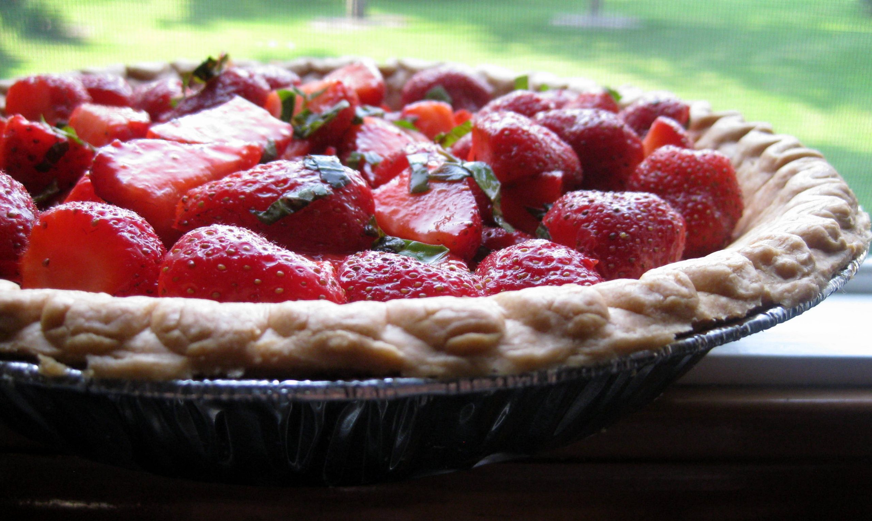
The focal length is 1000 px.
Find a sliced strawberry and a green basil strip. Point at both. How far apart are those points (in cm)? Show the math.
Sliced strawberry: pixel (290, 205), depth ~ 20.6 cm
Green basil strip: pixel (292, 202), depth ~ 20.6 cm
Difference in the image plane ~ 0.1 cm
Depth difference = 20.6 - 20.6 = 0.0 cm
Distance = sqrt(difference in the image plane**2 + depth difference**2) = sqrt(0.1**2 + 0.0**2) = 0.1 cm
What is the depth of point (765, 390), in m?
0.249
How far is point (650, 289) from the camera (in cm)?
17.6
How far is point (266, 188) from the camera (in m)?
0.208
